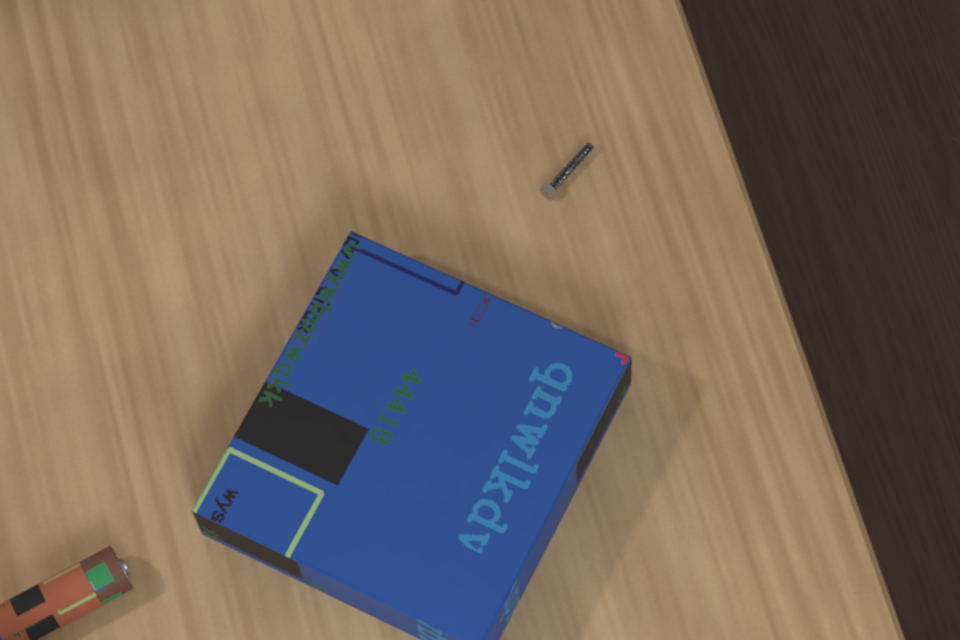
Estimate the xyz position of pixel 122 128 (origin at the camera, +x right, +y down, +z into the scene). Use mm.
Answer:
(-112, -60, 832)

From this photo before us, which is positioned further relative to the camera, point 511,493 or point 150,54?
point 150,54

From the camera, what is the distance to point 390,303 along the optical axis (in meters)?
0.780

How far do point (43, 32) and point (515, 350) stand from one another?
195mm

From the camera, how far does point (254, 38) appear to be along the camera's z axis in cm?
84.2

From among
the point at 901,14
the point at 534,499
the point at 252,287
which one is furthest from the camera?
the point at 901,14

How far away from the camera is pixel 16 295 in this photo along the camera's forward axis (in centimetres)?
81.2

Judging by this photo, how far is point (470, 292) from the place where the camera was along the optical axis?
2.558 ft

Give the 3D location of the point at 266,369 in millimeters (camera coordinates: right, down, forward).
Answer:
(-64, 15, 799)

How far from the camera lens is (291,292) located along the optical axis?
0.808m

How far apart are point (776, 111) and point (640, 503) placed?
824 mm

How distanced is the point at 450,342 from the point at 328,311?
0.037m

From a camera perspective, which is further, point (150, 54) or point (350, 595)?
point (150, 54)

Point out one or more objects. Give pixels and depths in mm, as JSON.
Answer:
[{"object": "bolt", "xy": [564, 173], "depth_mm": 816}, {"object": "battery", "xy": [65, 597], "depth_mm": 760}]

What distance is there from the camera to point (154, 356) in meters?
0.802

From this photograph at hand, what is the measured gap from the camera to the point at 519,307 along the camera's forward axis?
778mm

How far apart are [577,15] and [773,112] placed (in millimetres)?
746

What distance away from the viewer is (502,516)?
75.3 centimetres
